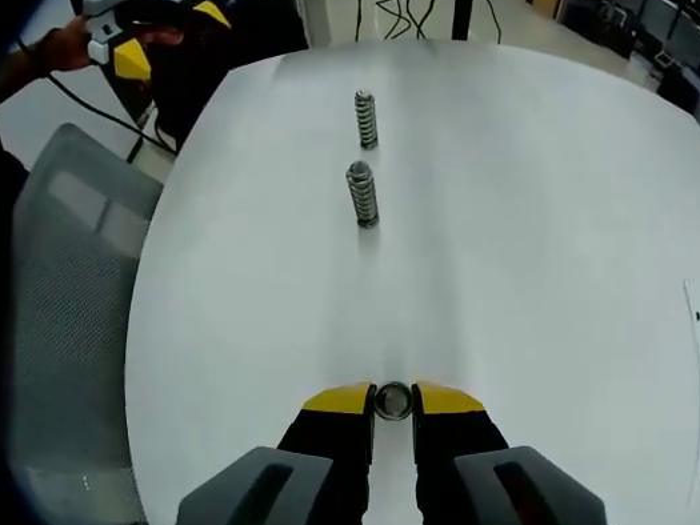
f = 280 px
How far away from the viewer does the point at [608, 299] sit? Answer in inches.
about 5.9 in
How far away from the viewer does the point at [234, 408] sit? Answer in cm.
about 16.6 cm
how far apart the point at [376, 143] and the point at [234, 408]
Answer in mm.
about 243 mm
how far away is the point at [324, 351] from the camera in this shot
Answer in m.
about 0.174 m
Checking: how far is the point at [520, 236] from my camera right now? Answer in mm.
about 184 mm
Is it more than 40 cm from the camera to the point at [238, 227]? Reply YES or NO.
NO
